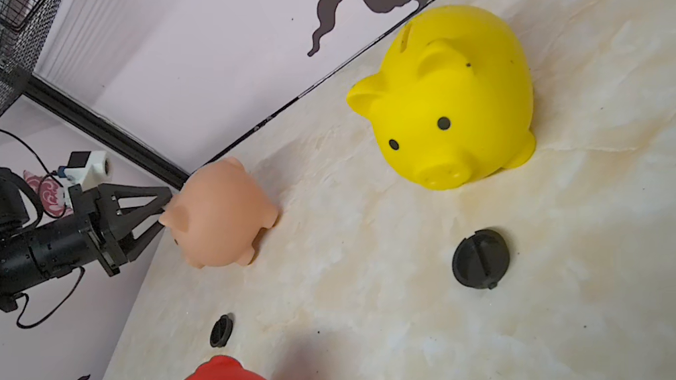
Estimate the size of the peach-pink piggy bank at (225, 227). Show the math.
Real size ≈ 11.6 cm
Edges: (187, 180), (252, 259)
Size in the image = √((252 − 187)² + (259 − 180)²) = 102 px
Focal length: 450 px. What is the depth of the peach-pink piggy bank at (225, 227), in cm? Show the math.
Distance from the camera = focal length × real size ÷ size in the image = 450 × 11.6 ÷ 102 = 51.2 cm
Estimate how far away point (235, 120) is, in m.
0.81
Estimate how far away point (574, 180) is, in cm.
26.8
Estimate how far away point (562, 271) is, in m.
0.25
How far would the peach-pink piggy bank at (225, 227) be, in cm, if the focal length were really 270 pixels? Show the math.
Distance from the camera = focal length × real size ÷ size in the image = 270 × 11.6 ÷ 102 = 30.7 cm
